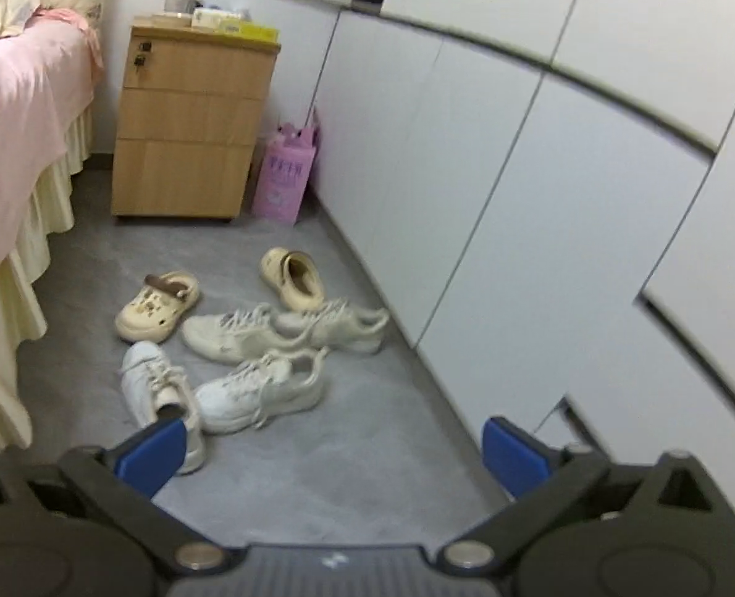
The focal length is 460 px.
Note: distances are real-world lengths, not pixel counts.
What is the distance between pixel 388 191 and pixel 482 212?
0.362 meters

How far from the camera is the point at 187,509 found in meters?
0.638

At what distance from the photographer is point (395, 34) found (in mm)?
1107

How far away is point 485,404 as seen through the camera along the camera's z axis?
841 mm

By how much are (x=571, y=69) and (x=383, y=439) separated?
0.776m

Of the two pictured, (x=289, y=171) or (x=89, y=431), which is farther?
(x=289, y=171)

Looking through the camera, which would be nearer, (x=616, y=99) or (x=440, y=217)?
(x=616, y=99)

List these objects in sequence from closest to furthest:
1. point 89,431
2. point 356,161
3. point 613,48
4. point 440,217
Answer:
point 613,48 → point 89,431 → point 440,217 → point 356,161

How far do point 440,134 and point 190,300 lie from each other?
2.227 feet

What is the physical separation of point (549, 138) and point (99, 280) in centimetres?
103.2

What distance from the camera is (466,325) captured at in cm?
89.3

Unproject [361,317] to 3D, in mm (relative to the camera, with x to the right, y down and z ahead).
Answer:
(-13, 43, 1059)

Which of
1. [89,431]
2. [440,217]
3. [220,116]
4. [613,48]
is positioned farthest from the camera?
[220,116]

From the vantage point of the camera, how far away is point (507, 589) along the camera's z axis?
0.059 m

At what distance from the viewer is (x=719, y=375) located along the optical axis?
443mm

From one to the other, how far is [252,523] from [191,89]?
102.7 cm

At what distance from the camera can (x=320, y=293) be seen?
1137mm

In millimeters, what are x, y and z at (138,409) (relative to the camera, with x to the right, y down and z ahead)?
(-390, 188, 700)

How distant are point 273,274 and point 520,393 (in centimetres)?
69.8

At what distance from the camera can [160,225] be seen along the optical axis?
126.1 cm

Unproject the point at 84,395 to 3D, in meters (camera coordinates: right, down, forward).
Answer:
(-0.530, 0.180, 0.731)

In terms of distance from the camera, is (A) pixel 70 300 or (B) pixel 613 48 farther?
(A) pixel 70 300

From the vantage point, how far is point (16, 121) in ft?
1.623
